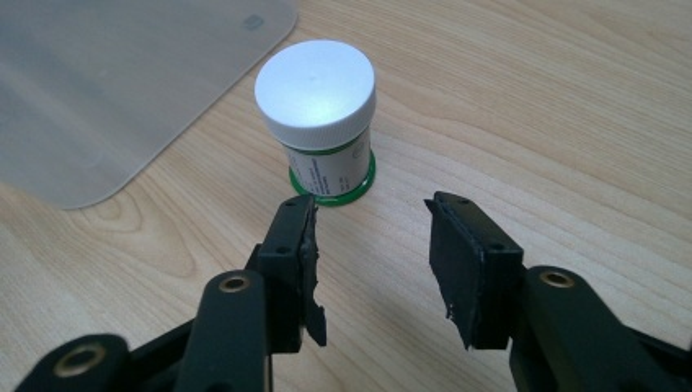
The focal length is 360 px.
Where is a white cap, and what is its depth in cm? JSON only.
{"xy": [315, 79], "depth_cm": 11.7}
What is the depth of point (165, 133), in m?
0.180
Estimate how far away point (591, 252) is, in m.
0.137
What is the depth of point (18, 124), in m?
0.192
